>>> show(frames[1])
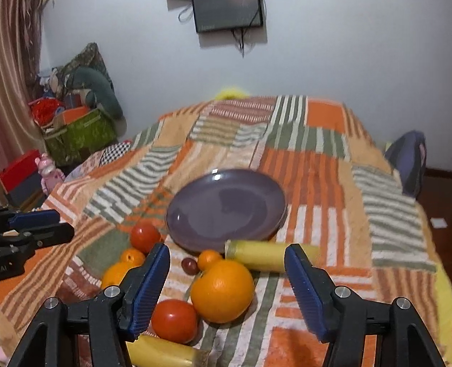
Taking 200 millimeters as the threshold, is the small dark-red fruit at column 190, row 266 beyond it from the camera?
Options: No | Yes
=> Yes
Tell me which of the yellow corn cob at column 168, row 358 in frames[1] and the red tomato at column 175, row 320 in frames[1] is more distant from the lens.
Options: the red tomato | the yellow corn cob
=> the red tomato
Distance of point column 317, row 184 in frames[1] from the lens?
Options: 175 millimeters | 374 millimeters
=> 374 millimeters
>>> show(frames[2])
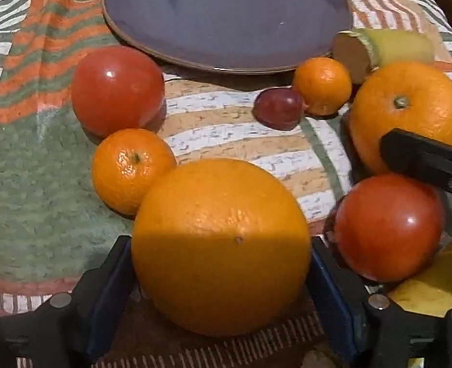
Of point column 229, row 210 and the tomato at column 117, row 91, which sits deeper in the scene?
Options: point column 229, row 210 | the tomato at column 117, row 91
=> the tomato at column 117, row 91
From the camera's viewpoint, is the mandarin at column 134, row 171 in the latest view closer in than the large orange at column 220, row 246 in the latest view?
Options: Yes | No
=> No
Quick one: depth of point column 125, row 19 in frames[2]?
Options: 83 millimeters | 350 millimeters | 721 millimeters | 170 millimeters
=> 170 millimeters
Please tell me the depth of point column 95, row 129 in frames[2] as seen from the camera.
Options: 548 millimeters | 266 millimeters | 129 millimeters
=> 129 millimeters
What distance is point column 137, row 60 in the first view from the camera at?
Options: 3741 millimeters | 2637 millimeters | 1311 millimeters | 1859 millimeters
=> 1311 millimeters
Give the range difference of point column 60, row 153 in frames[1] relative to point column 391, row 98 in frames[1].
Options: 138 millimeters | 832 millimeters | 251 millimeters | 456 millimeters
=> 251 millimeters
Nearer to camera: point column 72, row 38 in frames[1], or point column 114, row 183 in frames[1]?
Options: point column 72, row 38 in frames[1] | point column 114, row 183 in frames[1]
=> point column 114, row 183 in frames[1]
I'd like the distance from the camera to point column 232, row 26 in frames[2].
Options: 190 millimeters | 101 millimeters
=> 190 millimeters
